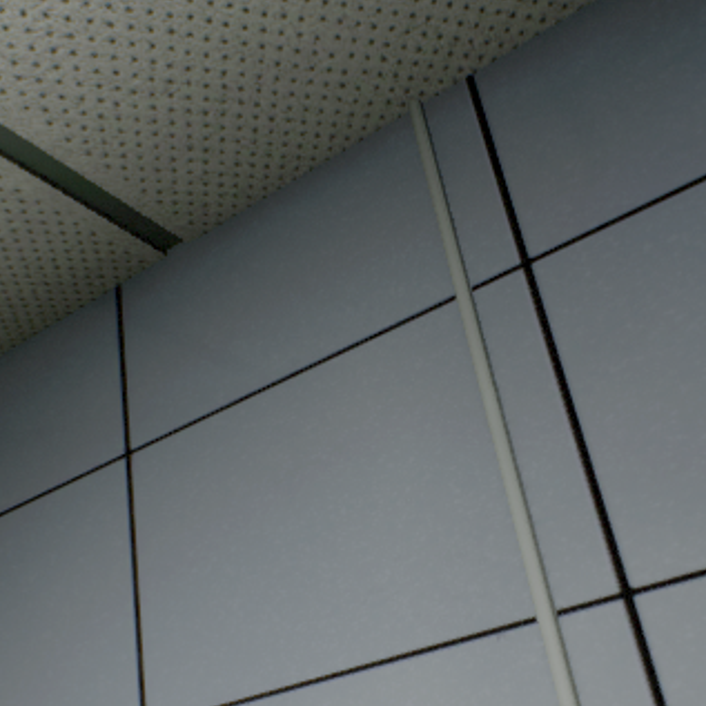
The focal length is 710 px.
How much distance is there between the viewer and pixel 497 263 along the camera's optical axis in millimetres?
1067

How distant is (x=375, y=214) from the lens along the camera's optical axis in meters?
1.24

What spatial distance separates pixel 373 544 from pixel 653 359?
0.47 m

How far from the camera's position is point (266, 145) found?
130cm

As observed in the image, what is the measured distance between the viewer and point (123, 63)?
1.14 metres

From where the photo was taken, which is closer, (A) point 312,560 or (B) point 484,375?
(B) point 484,375

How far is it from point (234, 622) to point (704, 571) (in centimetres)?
71

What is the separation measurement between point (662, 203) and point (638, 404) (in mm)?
282

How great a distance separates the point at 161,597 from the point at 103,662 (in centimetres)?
16

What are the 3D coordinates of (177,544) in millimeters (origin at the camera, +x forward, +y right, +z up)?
(1232, -296, -335)

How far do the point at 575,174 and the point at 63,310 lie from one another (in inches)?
43.3

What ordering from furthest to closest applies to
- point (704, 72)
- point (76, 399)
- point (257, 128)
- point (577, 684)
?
point (76, 399) → point (257, 128) → point (704, 72) → point (577, 684)

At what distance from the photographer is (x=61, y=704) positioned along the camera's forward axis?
4.11ft

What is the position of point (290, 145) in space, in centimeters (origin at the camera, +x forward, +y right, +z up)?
(131, -10, 34)

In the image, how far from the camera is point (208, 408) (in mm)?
1302

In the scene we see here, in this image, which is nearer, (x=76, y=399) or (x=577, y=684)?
(x=577, y=684)

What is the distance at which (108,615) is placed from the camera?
1265 mm

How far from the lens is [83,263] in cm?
150

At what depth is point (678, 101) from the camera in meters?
1.00

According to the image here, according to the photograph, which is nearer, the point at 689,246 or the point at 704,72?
the point at 689,246

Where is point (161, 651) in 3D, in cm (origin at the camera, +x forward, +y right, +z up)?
(117, -31, -50)

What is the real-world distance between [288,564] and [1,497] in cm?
78

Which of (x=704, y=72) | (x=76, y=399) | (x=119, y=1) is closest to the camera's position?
(x=704, y=72)
